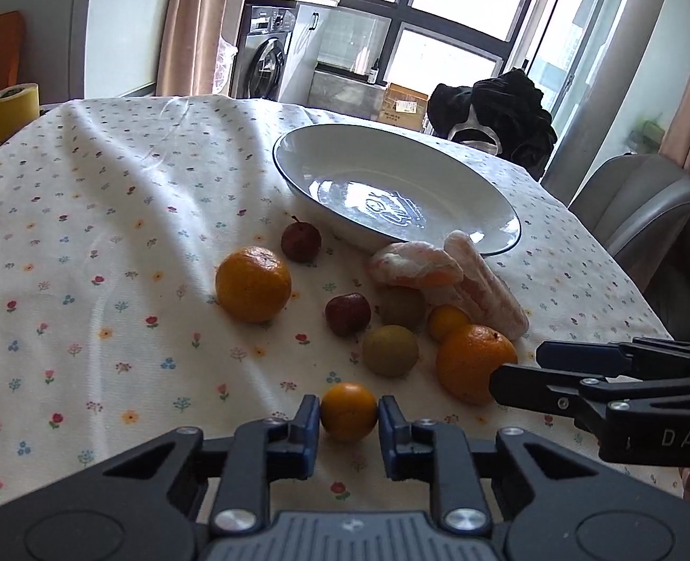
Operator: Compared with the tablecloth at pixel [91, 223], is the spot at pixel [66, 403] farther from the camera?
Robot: No
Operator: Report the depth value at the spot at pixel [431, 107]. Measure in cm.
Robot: ~120.0 cm
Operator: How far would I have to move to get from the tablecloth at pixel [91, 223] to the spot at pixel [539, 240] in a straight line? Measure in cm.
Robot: ~40.7 cm
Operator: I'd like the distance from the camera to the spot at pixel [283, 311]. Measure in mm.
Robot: ~215 mm
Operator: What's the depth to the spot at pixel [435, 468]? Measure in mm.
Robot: ~76 mm
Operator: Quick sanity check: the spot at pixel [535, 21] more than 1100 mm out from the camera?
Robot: Yes
